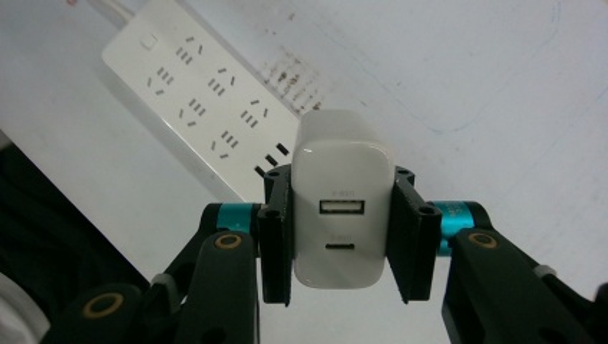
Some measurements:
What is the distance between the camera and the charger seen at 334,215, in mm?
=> Its depth is about 100 millimeters.
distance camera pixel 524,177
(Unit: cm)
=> Pixel 524,177 sits about 29.4 centimeters away.
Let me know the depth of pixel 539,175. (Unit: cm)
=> That's 29.3 centimeters.
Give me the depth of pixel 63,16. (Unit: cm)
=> About 31.5 centimeters from the camera.
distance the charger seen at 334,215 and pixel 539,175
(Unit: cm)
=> About 28.8 centimeters, straight-line.
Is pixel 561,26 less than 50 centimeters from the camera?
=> Yes
